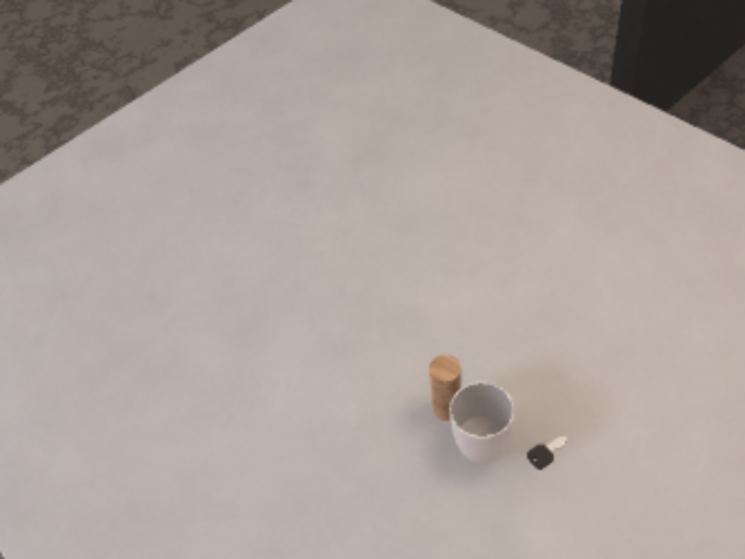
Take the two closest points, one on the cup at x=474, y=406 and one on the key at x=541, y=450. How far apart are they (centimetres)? ~1.7 cm
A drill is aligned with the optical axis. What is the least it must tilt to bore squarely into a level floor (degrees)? ~40°
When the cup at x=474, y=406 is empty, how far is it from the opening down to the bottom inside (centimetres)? ~4.7 cm
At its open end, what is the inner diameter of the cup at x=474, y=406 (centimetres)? ~4.8 cm
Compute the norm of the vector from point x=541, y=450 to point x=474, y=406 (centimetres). ~6.5 cm
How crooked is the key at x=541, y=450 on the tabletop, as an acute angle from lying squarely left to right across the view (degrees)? ~33°
